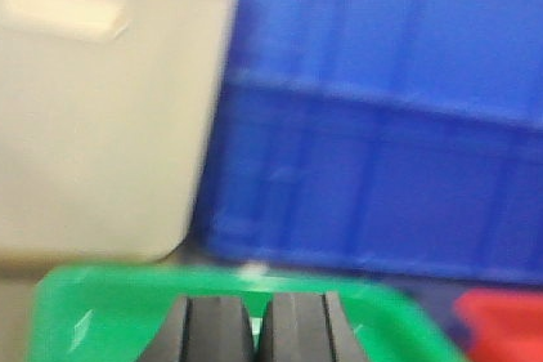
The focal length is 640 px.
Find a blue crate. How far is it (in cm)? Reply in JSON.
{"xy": [326, 175], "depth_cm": 55.5}
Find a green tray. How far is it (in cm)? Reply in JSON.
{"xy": [99, 313], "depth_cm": 42.6}
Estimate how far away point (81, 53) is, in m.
0.440
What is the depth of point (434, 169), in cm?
57.8
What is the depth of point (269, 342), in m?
0.094
